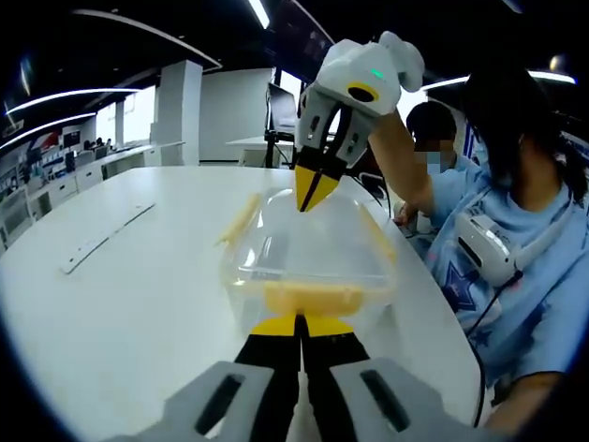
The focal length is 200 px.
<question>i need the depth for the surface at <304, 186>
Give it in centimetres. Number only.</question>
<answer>20.1</answer>
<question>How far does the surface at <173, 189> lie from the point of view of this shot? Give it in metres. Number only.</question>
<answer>0.515</answer>
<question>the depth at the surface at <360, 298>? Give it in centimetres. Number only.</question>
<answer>11.3</answer>
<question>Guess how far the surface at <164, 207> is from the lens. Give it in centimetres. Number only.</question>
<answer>39.9</answer>
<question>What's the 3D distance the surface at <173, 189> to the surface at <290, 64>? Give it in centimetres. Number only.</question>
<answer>76.6</answer>
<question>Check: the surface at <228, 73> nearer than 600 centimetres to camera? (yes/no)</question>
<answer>yes</answer>
